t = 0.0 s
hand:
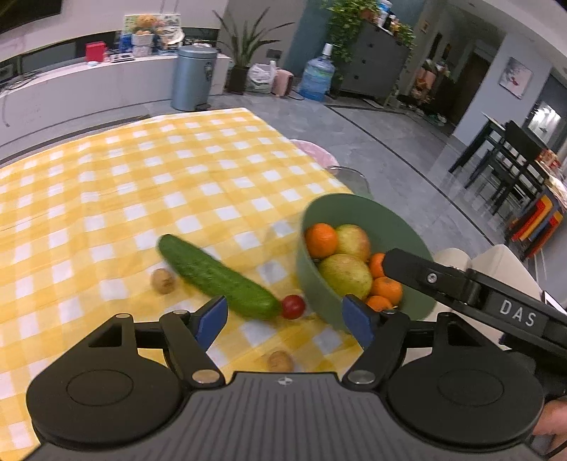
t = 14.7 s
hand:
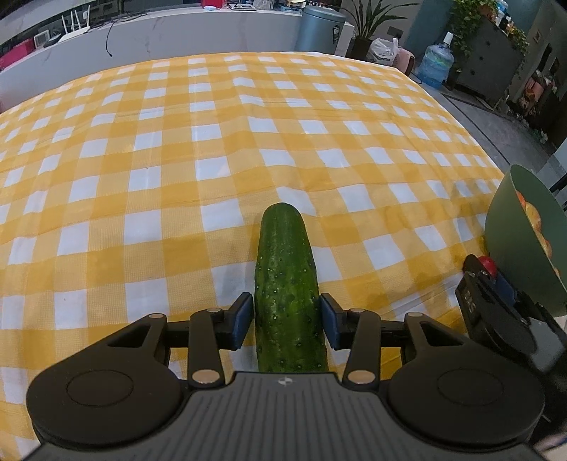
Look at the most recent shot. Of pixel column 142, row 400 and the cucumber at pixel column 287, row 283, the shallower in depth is pixel column 142, row 400.
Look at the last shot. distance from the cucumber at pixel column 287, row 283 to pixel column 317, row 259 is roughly 65 mm
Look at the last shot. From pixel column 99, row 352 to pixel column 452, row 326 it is 239 mm.
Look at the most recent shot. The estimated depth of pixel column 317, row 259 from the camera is 195 mm.
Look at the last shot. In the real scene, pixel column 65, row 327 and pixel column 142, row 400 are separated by 146 mm, point to point.
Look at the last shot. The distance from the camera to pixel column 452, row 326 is 185 mm.
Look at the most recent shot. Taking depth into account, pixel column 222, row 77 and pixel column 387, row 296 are 355 mm apart.
